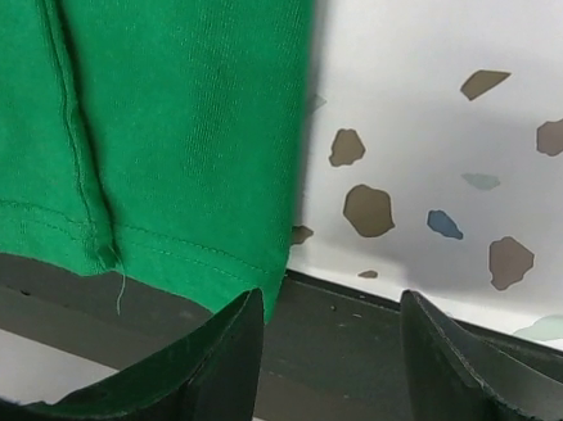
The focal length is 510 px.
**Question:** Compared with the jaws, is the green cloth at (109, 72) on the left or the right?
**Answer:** Easy: left.

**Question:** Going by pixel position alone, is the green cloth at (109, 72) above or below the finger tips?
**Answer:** In the 2D image, the green cloth at (109, 72) is above the finger tips.

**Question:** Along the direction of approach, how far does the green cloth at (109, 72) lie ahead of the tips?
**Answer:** 2.8 cm or so.

